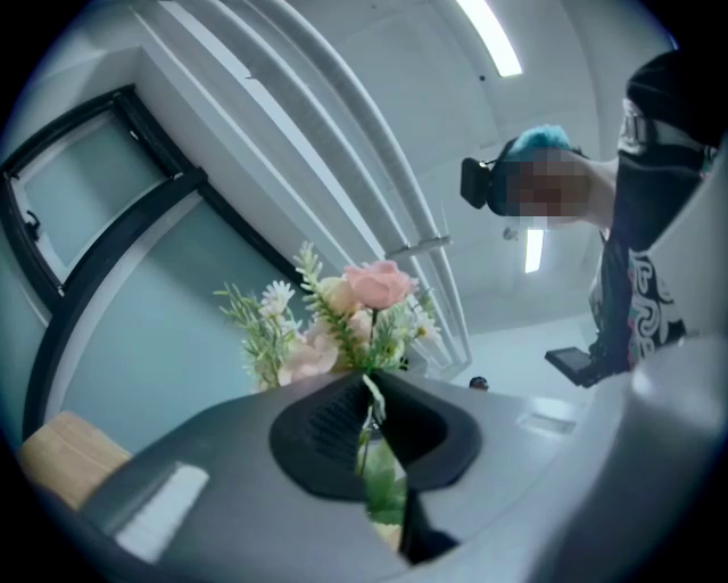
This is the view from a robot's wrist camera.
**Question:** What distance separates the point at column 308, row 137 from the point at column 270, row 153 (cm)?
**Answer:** 26.3cm

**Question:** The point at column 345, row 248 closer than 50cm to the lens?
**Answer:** No

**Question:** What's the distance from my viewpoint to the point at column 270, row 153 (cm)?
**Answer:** 72.4cm

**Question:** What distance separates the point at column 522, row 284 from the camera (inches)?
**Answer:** 91.2in

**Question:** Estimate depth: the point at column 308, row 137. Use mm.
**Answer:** 640mm

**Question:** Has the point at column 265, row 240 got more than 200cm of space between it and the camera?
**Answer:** No

